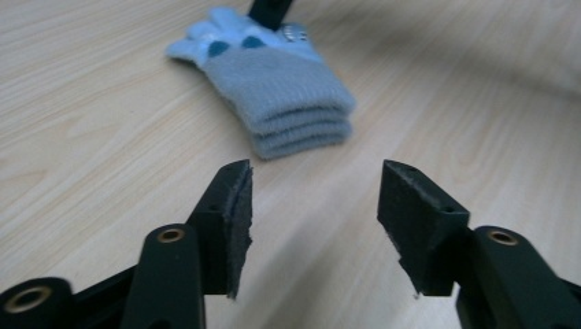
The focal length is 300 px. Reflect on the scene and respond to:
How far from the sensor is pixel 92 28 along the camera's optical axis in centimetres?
21.8

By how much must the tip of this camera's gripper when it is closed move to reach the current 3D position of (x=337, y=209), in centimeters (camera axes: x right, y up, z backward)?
(1.3, -1.5, -3.2)

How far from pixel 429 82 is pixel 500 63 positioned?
6.8cm

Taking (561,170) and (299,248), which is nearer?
(299,248)

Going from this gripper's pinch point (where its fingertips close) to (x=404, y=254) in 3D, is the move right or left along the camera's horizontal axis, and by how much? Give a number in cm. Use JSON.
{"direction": "right", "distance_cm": 2.3}

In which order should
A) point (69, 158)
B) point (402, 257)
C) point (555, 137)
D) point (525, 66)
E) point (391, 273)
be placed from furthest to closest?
point (525, 66), point (555, 137), point (69, 158), point (391, 273), point (402, 257)

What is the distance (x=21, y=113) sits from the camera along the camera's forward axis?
0.168 m

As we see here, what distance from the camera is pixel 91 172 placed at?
14.9 centimetres

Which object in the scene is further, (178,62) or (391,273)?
(178,62)

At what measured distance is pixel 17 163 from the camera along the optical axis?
149 mm

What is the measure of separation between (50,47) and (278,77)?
0.169m

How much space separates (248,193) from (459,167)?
5.02 inches

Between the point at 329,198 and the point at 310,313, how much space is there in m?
0.053

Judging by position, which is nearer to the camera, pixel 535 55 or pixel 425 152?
pixel 425 152

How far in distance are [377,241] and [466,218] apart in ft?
0.229

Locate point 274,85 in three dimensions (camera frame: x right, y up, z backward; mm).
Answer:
(-8, 41, -155)

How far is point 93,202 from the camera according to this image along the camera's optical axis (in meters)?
0.140

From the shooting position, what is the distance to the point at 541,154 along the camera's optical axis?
17.2cm

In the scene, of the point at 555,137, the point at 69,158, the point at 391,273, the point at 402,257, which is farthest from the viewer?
the point at 555,137

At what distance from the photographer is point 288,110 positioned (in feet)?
0.488

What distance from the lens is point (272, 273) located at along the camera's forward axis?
0.412ft

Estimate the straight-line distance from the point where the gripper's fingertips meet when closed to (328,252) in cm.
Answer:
3.9

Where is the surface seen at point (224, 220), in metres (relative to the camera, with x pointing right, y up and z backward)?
(-0.015, -0.013, -0.070)

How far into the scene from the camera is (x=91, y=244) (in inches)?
5.05

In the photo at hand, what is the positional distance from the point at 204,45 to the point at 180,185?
96 mm

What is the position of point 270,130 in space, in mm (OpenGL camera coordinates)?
(-9, 17, -149)

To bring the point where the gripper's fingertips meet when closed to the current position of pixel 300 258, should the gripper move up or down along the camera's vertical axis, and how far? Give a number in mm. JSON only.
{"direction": "down", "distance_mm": 35}
